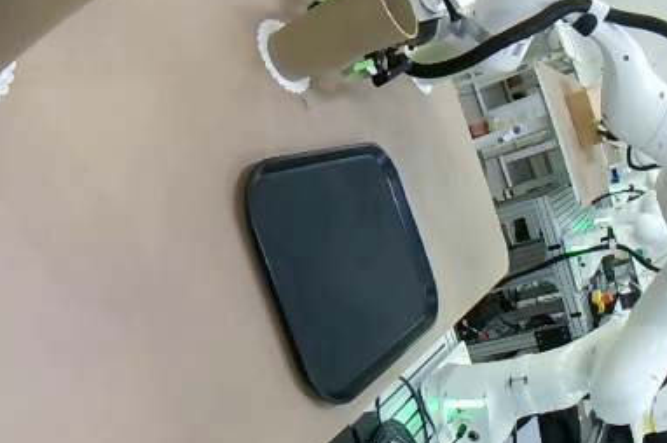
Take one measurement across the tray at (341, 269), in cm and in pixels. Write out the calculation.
True size ≈ 26.7 cm
Edge pixels: (305, 154), (382, 371)
Size in the image = sqrt((382 - 305)^2 + (371 - 154)^2) = 230 px
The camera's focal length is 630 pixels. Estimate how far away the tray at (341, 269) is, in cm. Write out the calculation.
Depth = focal length * true size / size in the image = 630 * 26.7 / 230 = 73.1 cm
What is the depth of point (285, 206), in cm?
65.5
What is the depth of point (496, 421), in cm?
114.9
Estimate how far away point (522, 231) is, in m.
2.854
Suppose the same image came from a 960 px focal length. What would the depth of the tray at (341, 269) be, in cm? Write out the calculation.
Depth = focal length * true size / size in the image = 960 * 26.7 / 230 = 111.4 cm
